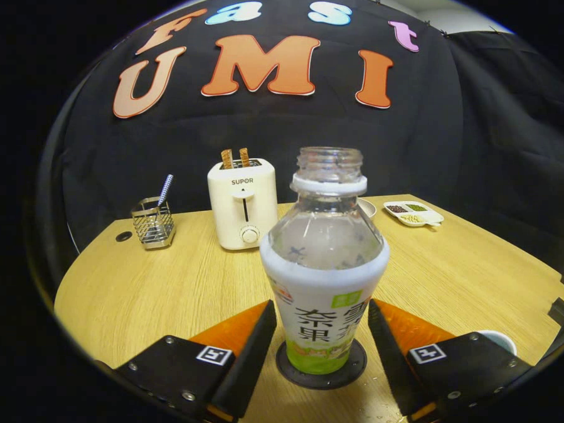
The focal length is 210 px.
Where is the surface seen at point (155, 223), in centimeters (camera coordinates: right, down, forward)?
(-28.2, 2.5, 39.0)

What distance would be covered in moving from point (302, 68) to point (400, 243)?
2.180 feet

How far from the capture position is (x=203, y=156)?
0.567 meters

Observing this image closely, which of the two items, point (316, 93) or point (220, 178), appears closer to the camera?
point (220, 178)

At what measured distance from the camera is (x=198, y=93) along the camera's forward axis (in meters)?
0.483

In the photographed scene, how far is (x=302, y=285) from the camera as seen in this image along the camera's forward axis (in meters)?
0.084

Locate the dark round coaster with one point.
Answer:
(324, 381)

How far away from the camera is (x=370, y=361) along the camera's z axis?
0.151m

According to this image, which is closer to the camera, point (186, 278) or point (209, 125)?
point (186, 278)

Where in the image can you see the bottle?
[323,267]

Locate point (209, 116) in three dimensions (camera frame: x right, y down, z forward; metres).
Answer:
(-0.227, -0.317, 0.522)

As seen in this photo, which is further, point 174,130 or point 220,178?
point 174,130

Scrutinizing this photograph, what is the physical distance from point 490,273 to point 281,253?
0.463 meters

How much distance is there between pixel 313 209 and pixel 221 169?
0.355 meters

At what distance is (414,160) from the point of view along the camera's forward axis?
29.22 inches

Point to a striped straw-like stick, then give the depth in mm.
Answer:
(165, 189), 412 mm

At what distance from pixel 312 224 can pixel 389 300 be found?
0.249 meters

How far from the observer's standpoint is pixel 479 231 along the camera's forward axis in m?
0.403

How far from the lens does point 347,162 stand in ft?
0.284

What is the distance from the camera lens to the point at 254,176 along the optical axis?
1.095 feet

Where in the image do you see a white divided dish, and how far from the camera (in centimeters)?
[413,213], 50.7 centimeters

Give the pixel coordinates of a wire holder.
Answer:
[154,223]

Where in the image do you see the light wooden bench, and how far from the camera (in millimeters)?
(167, 285), 287 millimeters
